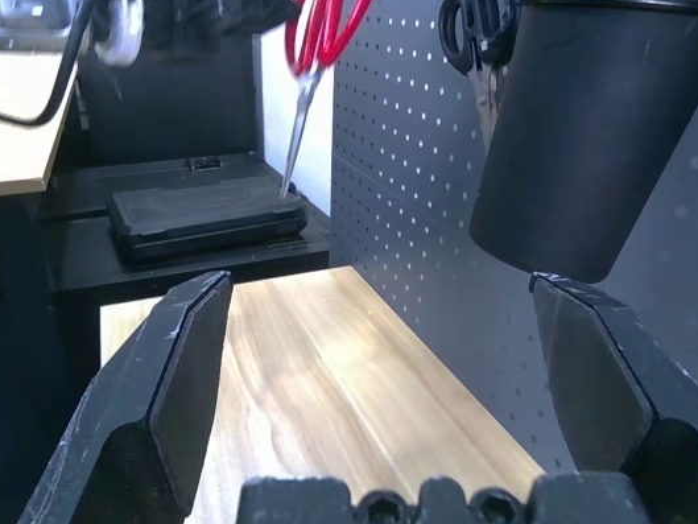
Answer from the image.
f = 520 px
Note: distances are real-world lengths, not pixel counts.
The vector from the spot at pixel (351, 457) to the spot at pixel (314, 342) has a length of 14.8 centimeters.
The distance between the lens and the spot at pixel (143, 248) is 84.8 centimeters.
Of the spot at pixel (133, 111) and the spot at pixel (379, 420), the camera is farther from the spot at pixel (133, 111).
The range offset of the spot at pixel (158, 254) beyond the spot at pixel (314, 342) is 36.1 centimeters.
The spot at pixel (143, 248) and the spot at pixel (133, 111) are 70.0 centimeters apart.
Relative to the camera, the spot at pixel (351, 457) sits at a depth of 37.8 centimeters.
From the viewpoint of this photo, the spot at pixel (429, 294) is 48.8 centimeters away.
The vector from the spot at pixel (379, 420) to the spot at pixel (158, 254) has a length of 58.5 centimeters.
